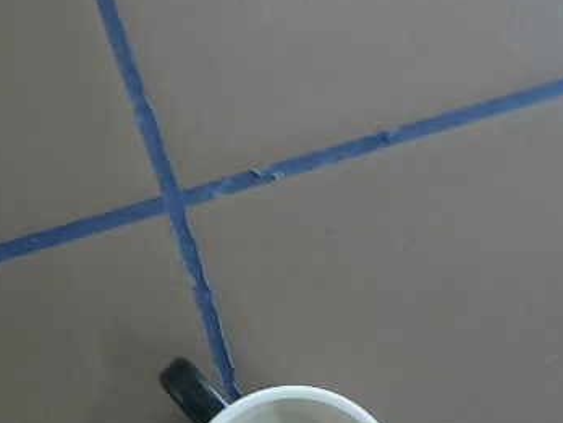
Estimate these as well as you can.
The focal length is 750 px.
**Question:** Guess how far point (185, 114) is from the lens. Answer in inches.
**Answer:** 17.7

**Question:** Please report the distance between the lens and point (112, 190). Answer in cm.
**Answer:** 43.4

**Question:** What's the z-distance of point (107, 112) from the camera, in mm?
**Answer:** 445

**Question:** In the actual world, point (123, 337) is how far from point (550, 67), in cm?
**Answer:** 31.4

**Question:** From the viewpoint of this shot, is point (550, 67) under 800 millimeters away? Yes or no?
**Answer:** Yes

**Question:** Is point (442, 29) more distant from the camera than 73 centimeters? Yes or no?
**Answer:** No

